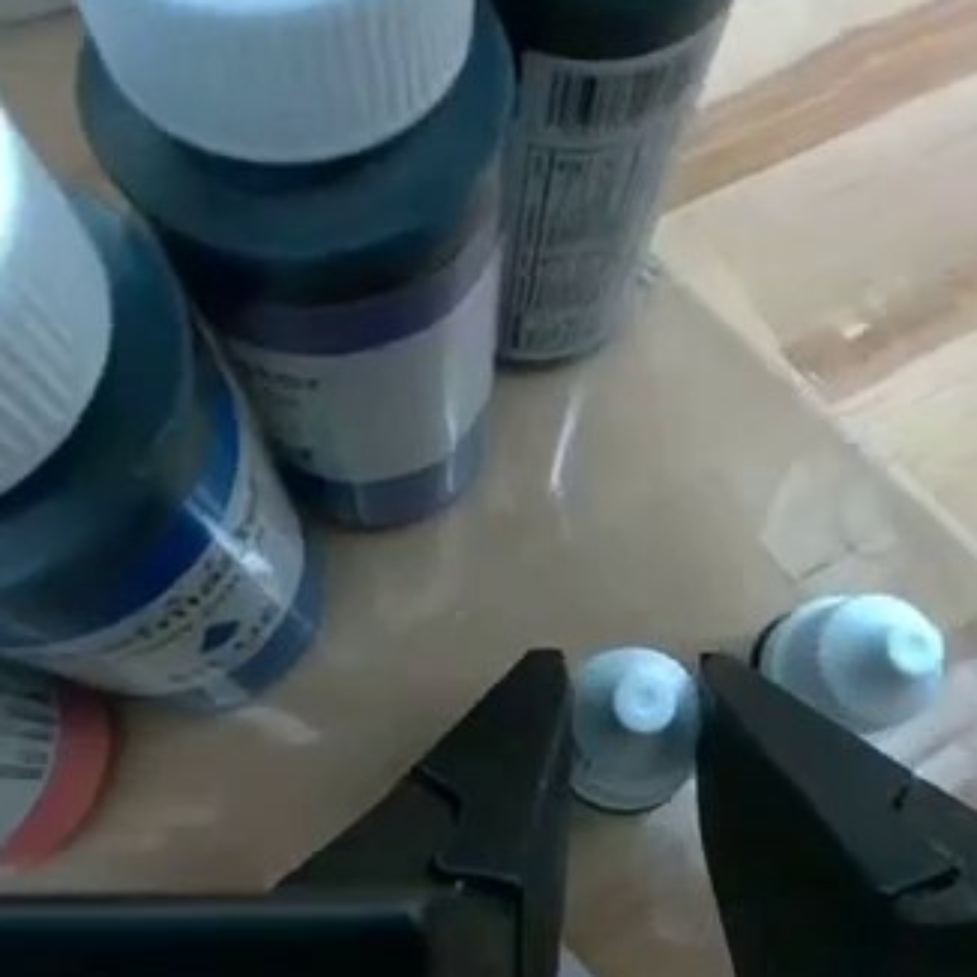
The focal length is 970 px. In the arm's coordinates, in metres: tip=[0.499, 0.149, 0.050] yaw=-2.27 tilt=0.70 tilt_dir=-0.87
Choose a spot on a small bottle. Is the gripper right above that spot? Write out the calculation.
Small bottle: pixel (636, 723)
Spot straight below the gripper: (649, 705)
Error right in the image ≈ -0.003 m
Error up in the image ≈ -0.003 m
Image right, in the arm's axes = (cos(yaw), sin(yaw)) = (cos(-2.27), sin(-2.27)) = (-0.644, -0.765)
Image up, in the arm's axes = (-sin(yaw), cos(yaw)) = (0.765, -0.644)
Move = error right * image right + error up * image up = -0.003 * (-0.644, -0.765) + (-0.003) * (0.765, -0.644) = (0.000, 0.004) m
Goal = tip + move = (0.499, 0.149) + (0.000, 0.004) = (0.499, 0.153) m
Distance to move = sqrt(0.000^2 + 0.004^2) = 0.004 m
Lined up (within 0.02 m)? 0.004 < 0.02, so yes
